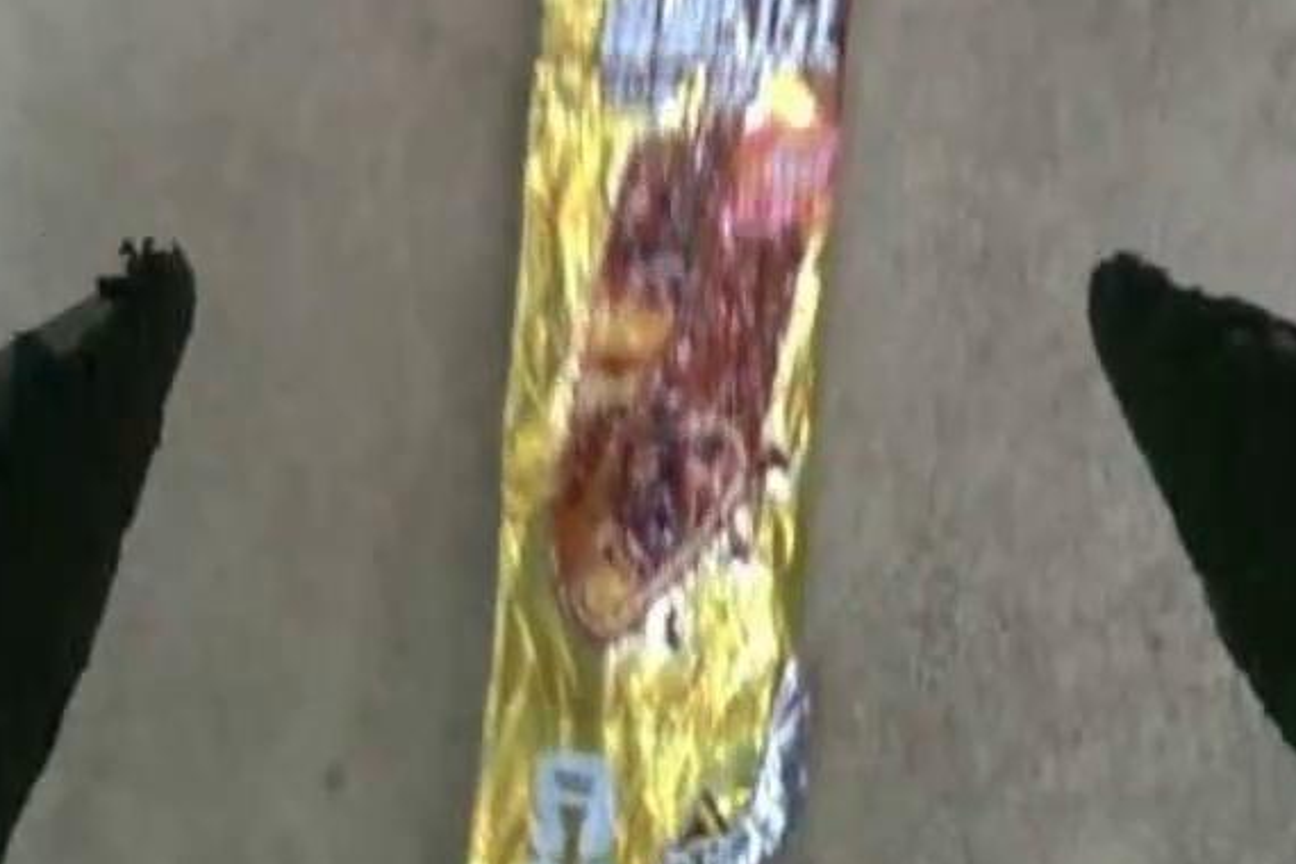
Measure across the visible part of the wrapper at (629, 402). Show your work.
Real span ≈ 7.0 cm
Edge pixels: (506, 391), (809, 419)
Span in pixels = √((809 - 506)² + (419 - 391)²) = 304 px
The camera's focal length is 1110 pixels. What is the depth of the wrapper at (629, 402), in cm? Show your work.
Depth = focal length × real span / span in pixels = 1110 × 7.0 / 304 = 25.6 cm
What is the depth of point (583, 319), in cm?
24.9
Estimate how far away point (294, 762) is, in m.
0.25
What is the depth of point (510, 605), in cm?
23.6
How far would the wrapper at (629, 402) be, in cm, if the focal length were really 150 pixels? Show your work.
Depth = focal length × real span / span in pixels = 150 × 7.0 / 304 = 3.5 cm
